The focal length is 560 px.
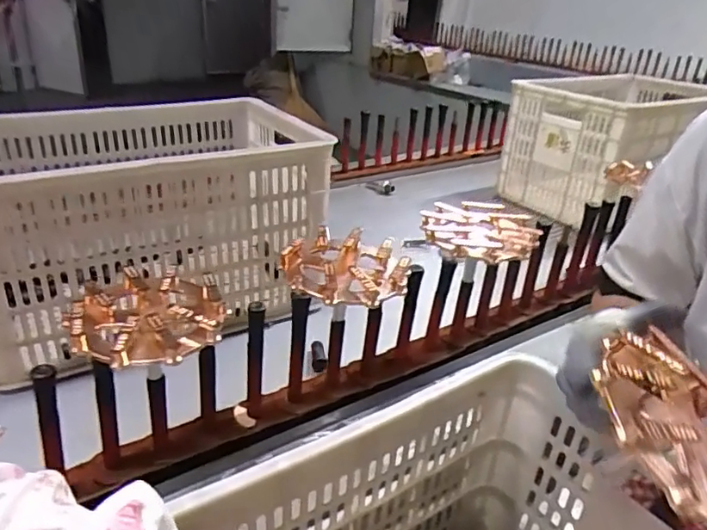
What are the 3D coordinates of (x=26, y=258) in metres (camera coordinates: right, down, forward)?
(-0.341, -0.007, 0.564)

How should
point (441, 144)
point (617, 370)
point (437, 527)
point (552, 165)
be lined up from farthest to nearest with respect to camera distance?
point (441, 144) > point (552, 165) > point (437, 527) > point (617, 370)

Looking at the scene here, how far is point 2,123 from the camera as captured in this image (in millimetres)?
699

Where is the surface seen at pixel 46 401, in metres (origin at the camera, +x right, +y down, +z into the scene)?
(-0.254, 0.113, 0.449)

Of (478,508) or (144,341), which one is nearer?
(144,341)

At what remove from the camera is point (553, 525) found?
0.628 m

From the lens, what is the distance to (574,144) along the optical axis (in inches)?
44.60

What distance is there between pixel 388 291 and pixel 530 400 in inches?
7.96

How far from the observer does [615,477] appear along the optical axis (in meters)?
0.560

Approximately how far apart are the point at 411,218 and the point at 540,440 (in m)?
0.725

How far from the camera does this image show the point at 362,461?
0.500m

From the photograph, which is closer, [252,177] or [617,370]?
[617,370]

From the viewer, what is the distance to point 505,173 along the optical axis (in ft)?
4.258

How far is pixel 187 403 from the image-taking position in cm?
68.6

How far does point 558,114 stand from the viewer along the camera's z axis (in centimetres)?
115.1

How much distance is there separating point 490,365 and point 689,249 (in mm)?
231

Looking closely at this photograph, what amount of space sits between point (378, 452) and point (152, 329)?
0.229 metres

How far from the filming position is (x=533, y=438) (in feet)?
2.032

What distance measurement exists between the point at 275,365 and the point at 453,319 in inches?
10.75

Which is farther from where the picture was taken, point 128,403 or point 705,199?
point 128,403

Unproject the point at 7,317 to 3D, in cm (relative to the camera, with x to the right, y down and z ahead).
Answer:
(-37.8, 5.8, 59.1)

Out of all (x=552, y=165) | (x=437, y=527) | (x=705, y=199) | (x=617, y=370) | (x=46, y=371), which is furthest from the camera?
(x=552, y=165)

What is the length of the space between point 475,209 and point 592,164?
513 mm
